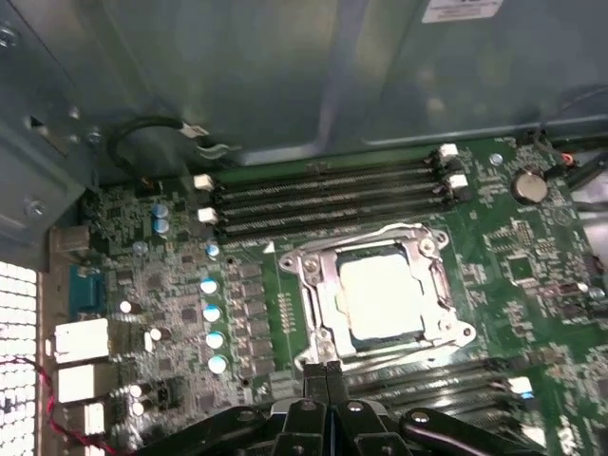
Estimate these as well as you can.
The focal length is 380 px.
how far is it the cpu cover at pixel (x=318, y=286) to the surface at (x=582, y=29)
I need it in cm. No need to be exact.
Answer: 17 centimetres
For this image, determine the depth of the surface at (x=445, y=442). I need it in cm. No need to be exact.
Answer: 10 centimetres
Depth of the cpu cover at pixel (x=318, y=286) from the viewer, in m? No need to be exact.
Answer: 0.21 metres
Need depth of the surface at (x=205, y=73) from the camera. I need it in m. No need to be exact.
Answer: 0.16 metres
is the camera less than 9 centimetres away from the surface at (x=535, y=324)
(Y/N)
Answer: N
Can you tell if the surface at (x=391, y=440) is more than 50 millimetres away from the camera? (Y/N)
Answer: Y
